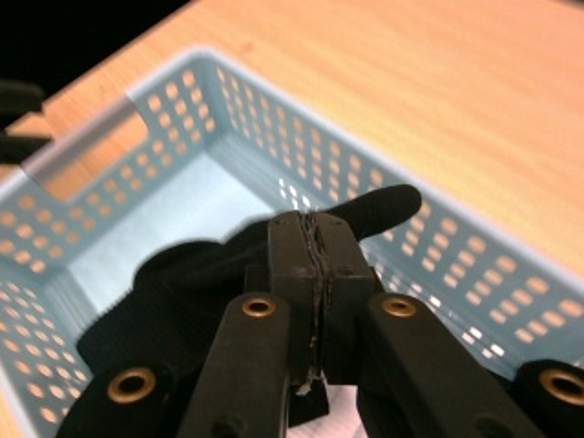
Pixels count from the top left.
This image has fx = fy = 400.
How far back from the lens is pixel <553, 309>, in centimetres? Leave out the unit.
18.5
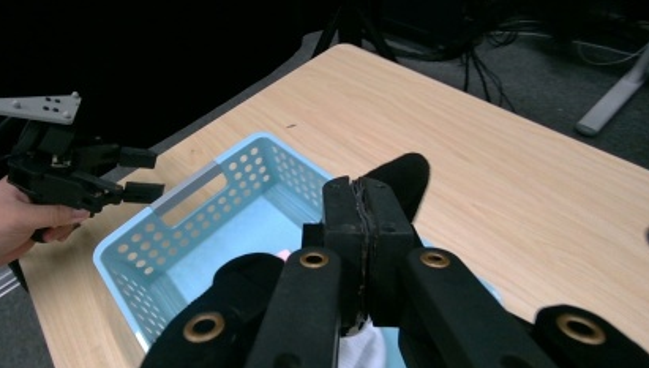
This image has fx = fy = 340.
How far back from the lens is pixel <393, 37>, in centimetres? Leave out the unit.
184.4
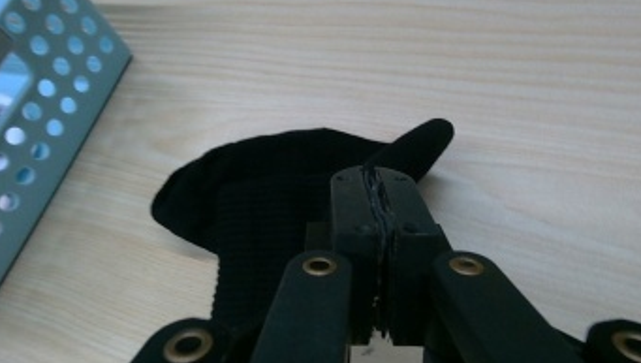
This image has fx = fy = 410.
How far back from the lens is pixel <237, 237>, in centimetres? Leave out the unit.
18.4
